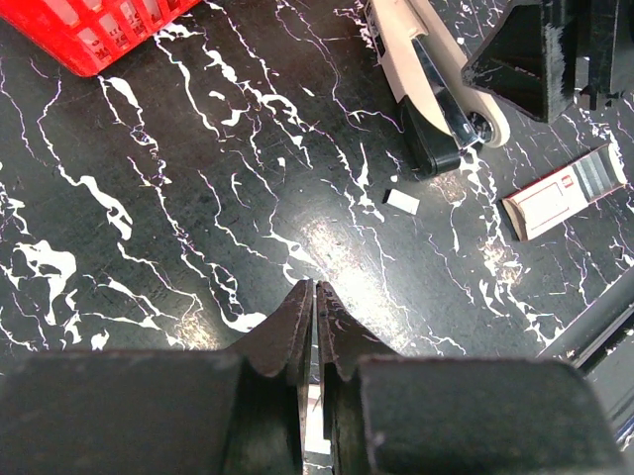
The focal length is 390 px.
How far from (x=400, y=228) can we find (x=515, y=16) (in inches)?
6.22

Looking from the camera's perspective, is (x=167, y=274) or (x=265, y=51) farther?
(x=265, y=51)

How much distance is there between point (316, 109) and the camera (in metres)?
0.300

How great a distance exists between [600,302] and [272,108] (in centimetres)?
33.3

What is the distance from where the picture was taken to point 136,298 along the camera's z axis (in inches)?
10.56

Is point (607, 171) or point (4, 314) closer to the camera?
point (4, 314)

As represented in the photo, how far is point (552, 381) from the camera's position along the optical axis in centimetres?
3.3

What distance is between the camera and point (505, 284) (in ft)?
1.066

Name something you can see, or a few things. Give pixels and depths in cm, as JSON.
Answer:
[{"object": "tiny white chip", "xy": [402, 201], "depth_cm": 30.3}, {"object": "stapler", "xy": [426, 59], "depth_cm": 30.6}]

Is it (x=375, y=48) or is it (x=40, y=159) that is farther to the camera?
(x=375, y=48)

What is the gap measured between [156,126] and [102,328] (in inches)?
5.77

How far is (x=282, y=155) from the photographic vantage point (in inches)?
11.53

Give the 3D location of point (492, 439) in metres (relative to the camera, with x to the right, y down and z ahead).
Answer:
(0.014, 0.015, 0.030)

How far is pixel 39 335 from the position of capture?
0.255 m

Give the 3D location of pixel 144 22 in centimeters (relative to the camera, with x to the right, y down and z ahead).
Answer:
(-11.3, -14.2, 24.7)

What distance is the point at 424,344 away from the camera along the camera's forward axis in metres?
0.308

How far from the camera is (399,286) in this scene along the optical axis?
12.06 inches

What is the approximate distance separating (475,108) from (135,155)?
0.840 ft
